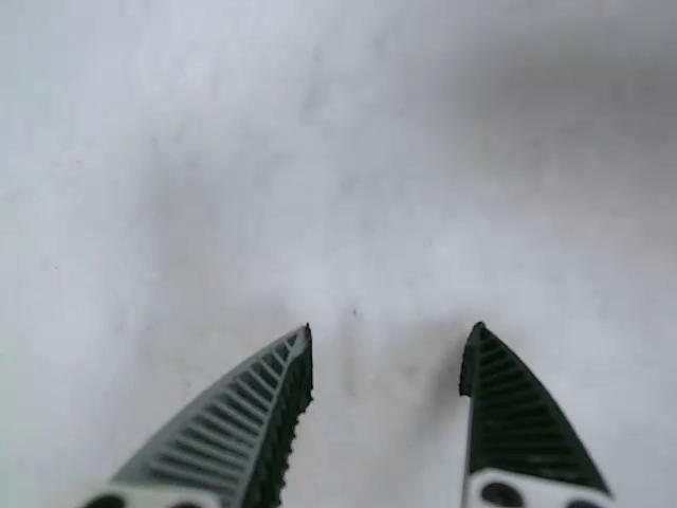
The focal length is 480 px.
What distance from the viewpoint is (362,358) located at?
0.146 metres

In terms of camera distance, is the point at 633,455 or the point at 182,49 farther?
the point at 182,49

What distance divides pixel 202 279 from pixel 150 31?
10.1 centimetres

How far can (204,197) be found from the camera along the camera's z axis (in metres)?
0.172

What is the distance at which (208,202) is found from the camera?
17.1 centimetres

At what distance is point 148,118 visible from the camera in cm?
18.4

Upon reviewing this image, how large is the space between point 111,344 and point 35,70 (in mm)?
123

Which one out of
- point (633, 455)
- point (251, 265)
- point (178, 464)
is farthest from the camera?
point (251, 265)

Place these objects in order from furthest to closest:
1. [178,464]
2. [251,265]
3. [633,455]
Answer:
[251,265]
[633,455]
[178,464]

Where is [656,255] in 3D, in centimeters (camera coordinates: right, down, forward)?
(8.1, 0.1, 12.2)

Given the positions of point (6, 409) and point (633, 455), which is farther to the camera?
point (6, 409)

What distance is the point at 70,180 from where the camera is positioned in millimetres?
193

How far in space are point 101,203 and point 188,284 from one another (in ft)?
0.172

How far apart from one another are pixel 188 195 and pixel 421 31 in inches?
3.82

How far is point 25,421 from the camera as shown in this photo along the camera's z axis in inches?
7.46

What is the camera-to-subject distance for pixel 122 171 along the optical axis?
185 millimetres

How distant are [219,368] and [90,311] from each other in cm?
6.0

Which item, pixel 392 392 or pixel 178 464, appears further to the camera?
pixel 392 392

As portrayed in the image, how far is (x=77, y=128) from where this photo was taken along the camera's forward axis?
19.4 centimetres

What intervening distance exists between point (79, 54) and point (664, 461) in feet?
0.792

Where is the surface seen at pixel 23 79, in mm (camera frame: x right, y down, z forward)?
(-135, -74, 204)

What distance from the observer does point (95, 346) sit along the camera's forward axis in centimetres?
17.9

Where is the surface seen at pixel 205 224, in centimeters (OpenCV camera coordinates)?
(-4.7, -1.0, 17.1)
